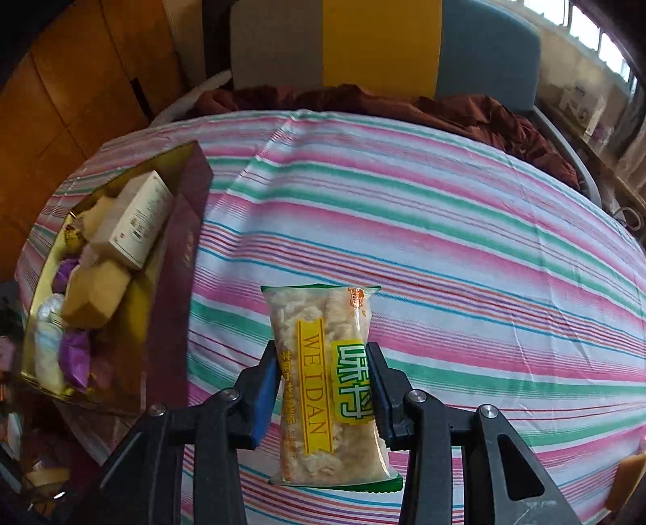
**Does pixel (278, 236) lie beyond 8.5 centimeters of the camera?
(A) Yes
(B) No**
(A)

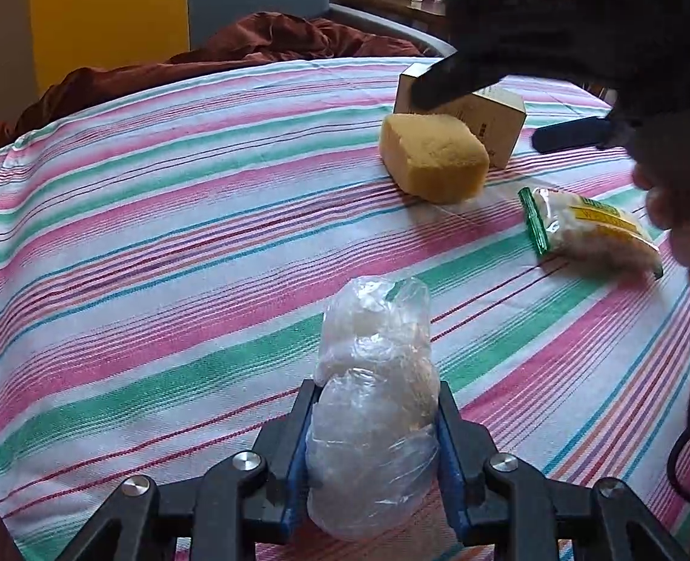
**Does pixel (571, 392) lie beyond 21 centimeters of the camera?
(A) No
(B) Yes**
(A)

